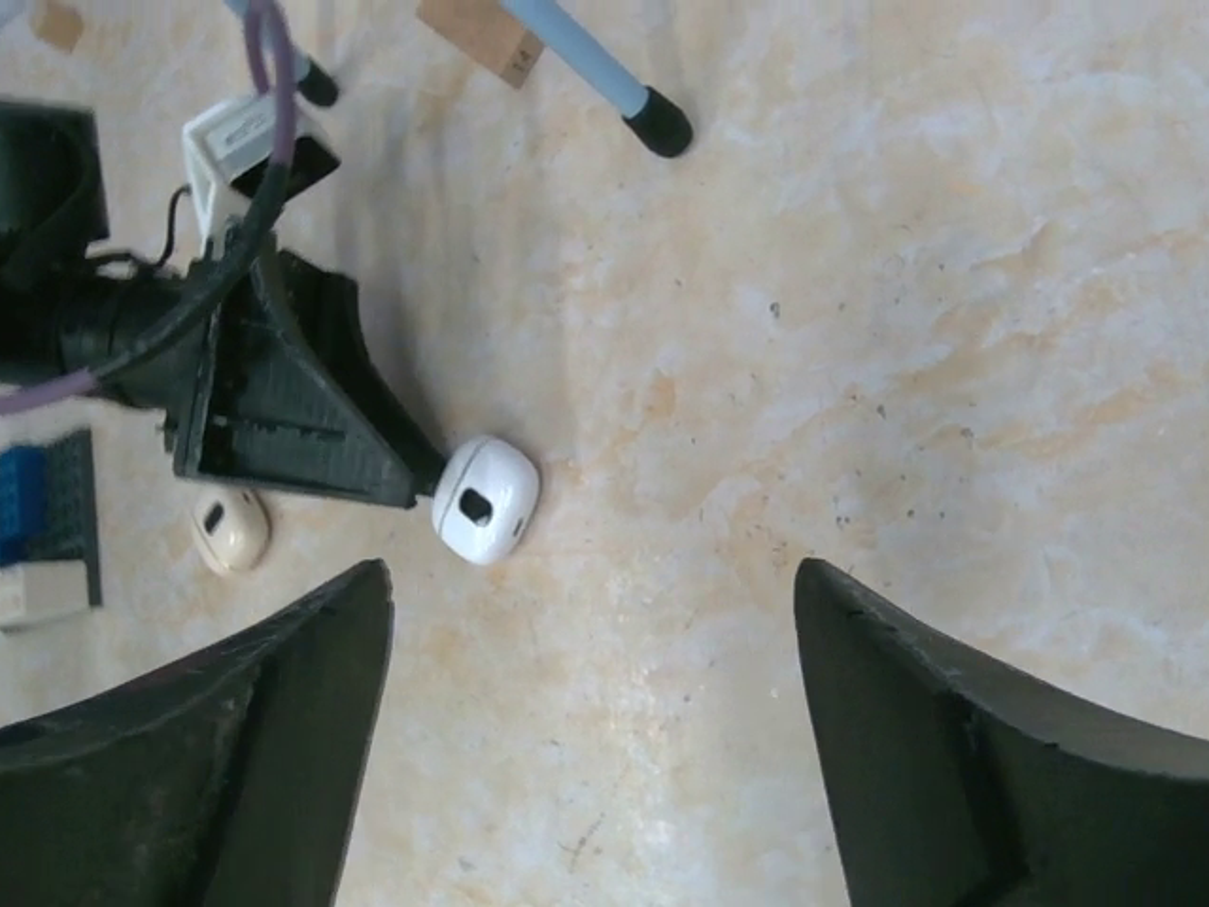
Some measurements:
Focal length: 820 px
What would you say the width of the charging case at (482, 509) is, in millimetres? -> 43 mm
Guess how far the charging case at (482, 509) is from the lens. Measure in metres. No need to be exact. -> 0.35 m
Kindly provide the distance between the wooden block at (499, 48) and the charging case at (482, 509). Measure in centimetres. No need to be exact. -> 21 cm
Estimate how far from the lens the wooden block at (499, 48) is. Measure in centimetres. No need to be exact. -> 37 cm
